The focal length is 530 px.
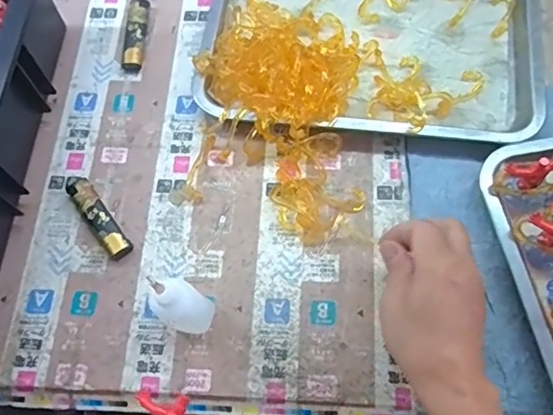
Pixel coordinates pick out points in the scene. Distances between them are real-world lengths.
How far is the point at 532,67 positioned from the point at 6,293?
0.485 meters

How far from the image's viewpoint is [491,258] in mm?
413

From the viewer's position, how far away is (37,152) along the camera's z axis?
0.477 meters

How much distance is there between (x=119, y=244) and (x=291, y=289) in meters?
0.144

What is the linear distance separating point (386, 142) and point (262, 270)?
0.520ft

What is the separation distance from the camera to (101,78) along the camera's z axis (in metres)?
0.509

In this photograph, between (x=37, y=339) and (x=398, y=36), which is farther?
(x=398, y=36)

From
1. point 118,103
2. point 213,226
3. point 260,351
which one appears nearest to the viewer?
point 260,351

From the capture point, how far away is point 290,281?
0.421m

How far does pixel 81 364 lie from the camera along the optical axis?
15.89 inches

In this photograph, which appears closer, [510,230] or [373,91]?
[510,230]

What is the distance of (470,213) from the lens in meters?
0.429

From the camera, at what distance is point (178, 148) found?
0.476 m

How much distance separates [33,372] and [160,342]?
0.318 feet

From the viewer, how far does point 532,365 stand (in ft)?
1.244

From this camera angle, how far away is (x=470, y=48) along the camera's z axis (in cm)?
49.5

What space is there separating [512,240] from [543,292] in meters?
0.048

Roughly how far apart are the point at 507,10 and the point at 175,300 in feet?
1.367

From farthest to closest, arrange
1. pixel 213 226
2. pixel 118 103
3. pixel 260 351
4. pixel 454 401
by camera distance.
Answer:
pixel 118 103 → pixel 213 226 → pixel 260 351 → pixel 454 401

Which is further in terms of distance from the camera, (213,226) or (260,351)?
(213,226)

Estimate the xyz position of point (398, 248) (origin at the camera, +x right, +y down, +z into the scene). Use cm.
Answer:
(8.9, 3.1, 37.5)

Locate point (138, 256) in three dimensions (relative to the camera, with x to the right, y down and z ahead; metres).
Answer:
(-0.113, 0.041, 0.437)

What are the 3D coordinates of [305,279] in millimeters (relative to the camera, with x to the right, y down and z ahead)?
(24, 59, 421)
